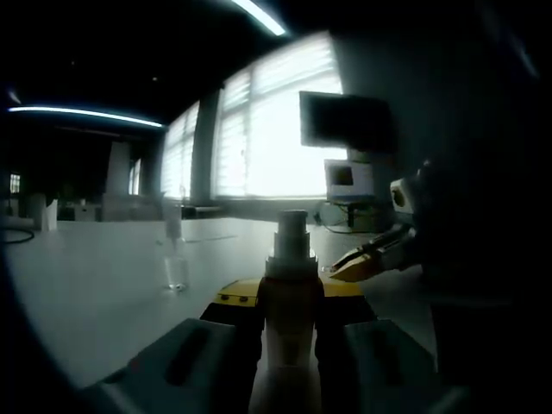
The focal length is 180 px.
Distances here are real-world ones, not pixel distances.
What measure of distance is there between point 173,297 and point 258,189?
167.2 centimetres

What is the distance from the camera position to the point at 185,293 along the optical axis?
19.5 cm

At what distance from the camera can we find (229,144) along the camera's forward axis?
84.19 inches

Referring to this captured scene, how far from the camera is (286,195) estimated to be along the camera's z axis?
64.44 inches

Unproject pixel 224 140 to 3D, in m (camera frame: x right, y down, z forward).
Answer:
(-0.744, -0.766, 2.209)

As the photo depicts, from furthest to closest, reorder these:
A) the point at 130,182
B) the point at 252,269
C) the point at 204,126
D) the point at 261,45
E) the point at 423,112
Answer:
1. the point at 130,182
2. the point at 204,126
3. the point at 261,45
4. the point at 423,112
5. the point at 252,269

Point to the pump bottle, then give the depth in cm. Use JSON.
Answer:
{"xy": [289, 297], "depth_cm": 8.5}

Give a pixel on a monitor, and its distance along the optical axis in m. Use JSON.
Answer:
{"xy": [349, 181], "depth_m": 1.008}

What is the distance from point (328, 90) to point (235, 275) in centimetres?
165.0

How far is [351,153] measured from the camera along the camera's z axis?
3.597 ft

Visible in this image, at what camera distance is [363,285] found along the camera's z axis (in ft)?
0.744

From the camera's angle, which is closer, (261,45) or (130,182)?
(261,45)

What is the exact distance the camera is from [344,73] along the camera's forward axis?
48.13 inches

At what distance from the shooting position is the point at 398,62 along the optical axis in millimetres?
913

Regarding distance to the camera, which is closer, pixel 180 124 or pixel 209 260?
pixel 209 260

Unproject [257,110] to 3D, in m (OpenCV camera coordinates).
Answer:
(-0.281, -0.997, 1.890)

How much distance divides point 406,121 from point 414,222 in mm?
1136

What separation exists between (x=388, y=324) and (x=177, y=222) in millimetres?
242

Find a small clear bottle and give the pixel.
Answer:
(175, 254)

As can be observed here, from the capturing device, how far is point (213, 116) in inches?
93.44
